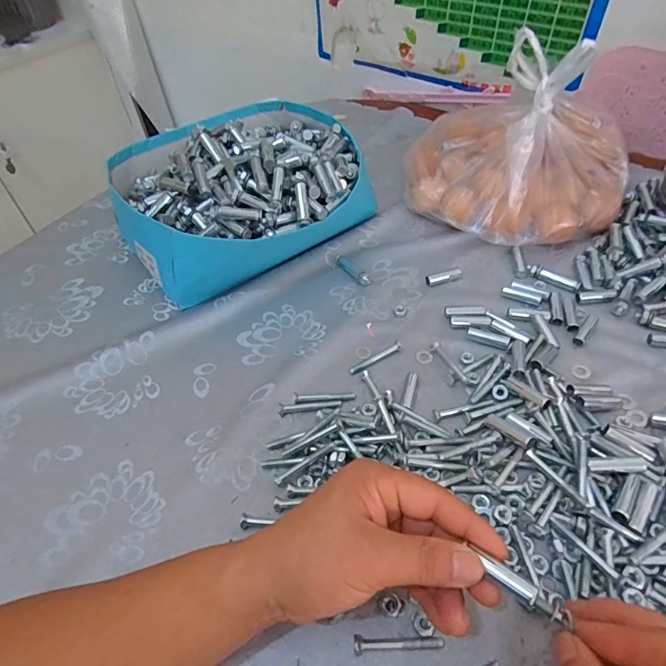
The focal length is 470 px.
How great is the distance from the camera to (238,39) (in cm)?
99.6

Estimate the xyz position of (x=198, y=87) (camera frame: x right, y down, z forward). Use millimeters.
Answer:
(-323, -591, 1131)

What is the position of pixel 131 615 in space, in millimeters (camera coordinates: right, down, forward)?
(-109, 153, 253)

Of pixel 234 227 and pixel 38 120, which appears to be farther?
pixel 38 120

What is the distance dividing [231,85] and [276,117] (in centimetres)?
53.9

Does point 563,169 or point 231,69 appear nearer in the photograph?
point 563,169

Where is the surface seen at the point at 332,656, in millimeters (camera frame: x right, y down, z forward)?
(0, 206, 298)

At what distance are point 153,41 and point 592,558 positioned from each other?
1.329 meters

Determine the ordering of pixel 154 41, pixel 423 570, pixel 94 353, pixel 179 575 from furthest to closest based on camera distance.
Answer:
pixel 154 41, pixel 94 353, pixel 179 575, pixel 423 570

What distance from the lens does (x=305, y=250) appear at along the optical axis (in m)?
0.554

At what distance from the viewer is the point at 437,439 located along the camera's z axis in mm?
383

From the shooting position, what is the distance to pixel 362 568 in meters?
0.238

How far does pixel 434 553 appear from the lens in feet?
0.806

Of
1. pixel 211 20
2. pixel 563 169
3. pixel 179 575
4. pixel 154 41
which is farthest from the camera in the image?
pixel 154 41

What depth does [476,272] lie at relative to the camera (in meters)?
0.528

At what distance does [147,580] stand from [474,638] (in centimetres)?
20.6

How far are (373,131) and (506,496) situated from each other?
23.88 inches

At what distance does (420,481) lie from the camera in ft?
0.876

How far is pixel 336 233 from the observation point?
572mm

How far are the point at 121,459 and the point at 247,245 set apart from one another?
22.9cm

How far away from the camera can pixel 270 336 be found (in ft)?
1.588

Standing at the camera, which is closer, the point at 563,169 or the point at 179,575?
the point at 179,575

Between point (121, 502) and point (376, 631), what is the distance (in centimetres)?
21.5
